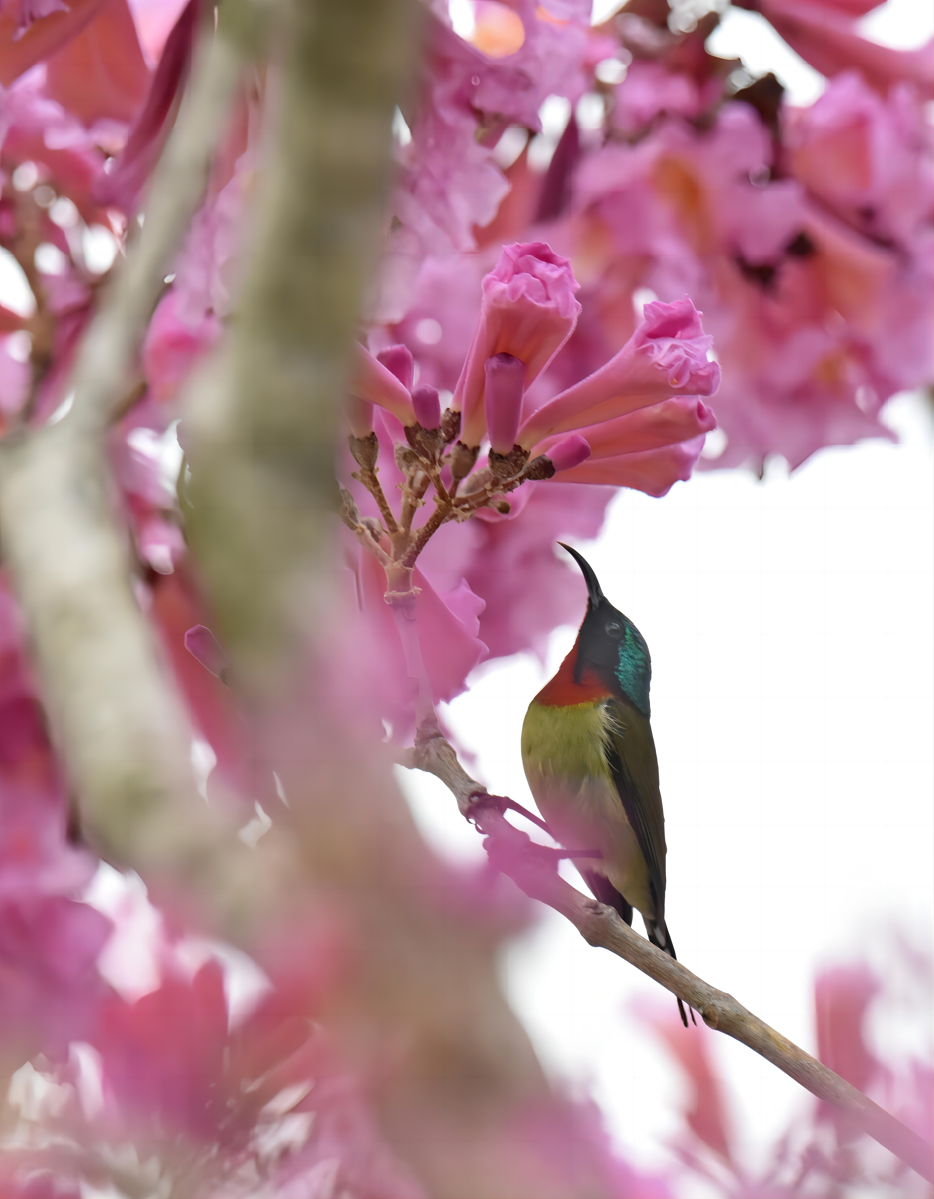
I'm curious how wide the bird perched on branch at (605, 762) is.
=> 0.028 meters.
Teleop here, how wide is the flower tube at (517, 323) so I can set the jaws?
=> 0.017 meters.
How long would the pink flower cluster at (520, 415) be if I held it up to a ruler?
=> 0.101 meters.
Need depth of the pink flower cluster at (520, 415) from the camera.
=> 0.332 meters.
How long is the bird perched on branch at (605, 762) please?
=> 0.104 meters.
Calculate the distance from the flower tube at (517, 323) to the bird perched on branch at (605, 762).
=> 0.096 meters.
